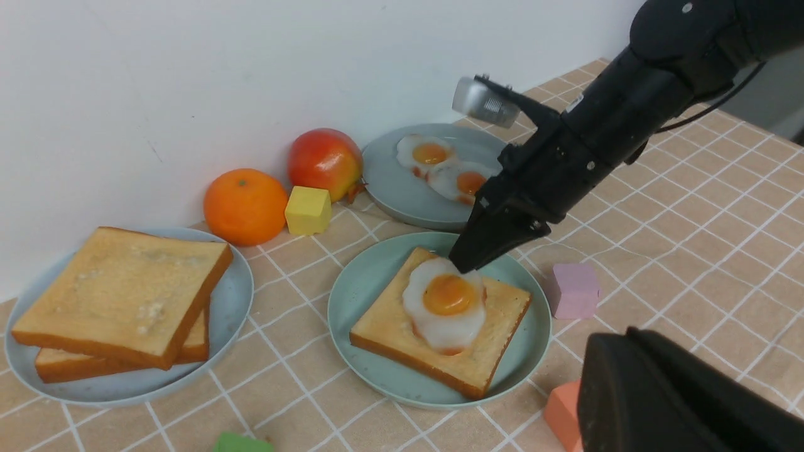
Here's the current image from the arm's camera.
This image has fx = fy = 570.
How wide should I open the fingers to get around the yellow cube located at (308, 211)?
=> 4.4 cm
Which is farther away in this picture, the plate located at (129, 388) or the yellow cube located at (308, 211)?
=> The yellow cube
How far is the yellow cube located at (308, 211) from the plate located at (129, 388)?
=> 21.1 cm
